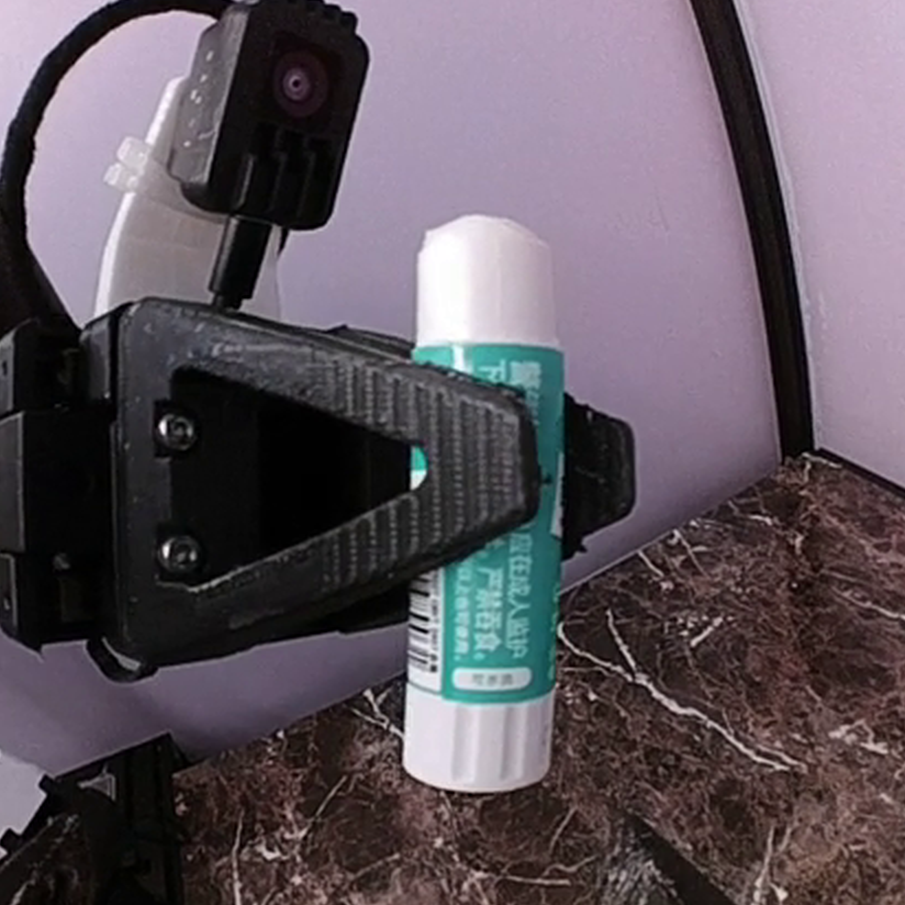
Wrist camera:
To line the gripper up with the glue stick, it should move 19 mm to the right and 20 mm up.
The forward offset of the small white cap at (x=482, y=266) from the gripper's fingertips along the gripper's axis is 45 mm.
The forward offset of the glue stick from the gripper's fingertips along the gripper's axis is 20 mm.
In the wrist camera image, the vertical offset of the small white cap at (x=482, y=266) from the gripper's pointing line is 69 mm up.
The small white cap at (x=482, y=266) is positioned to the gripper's right.
